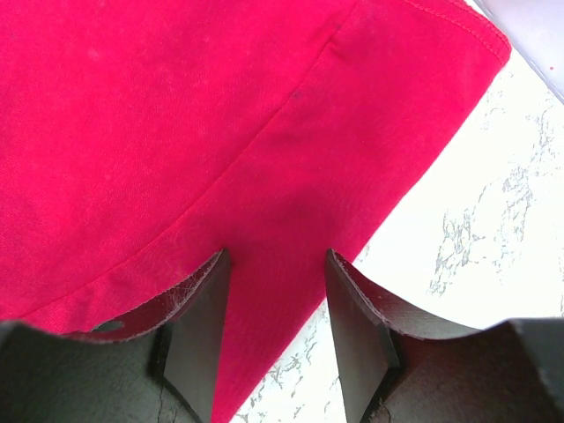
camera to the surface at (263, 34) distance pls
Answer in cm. 14.3
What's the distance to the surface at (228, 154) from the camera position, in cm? 14.4
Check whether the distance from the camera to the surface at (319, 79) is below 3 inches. No.
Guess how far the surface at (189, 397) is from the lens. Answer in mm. 84
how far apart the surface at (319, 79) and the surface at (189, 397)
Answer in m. 0.129
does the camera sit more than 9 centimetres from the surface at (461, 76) Yes.
